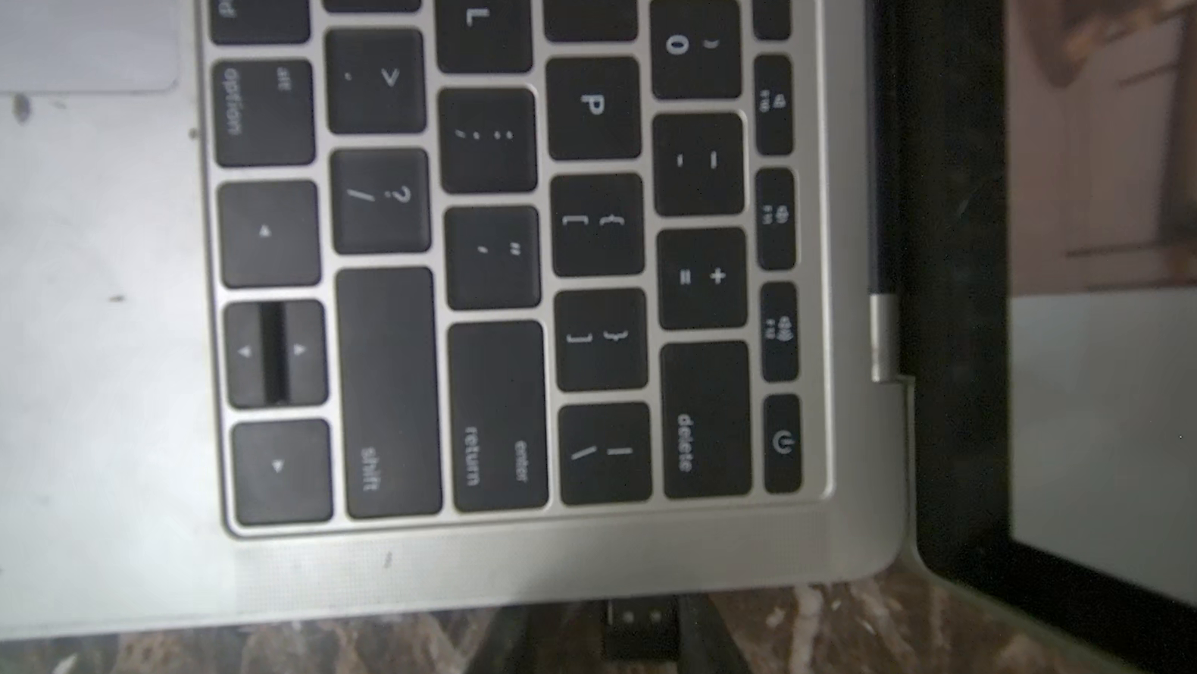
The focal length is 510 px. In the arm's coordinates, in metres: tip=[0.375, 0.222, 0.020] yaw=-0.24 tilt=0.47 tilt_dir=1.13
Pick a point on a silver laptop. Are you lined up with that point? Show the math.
Silver laptop: pixel (375, 195)
Where the gripper would land: (606, 627)
Gap right in the picture ≈ -0.040 m
Gap up in the picture ≈ 0.072 m
Picture right, in the arm's axes = (cos(yaw), sin(yaw)) = (cos(-0.24), sin(-0.24)) = (0.971, -0.238)
Picture up, in the arm's axes = (-sin(yaw), cos(yaw)) = (0.238, 0.971)
Move = gap right × picture right + gap up × picture up = -0.040 × (0.971, -0.238) + 0.072 × (0.238, 0.971) = (-0.022, 0.079) m
Goal = tip + move = (0.375, 0.222) + (-0.022, 0.079) = (0.353, 0.301) m
Length of the move = √((-0.022)² + 0.079²) = 0.082 m
Lined up (within 0.02 m)? 0.082 ≥ 0.02, so no
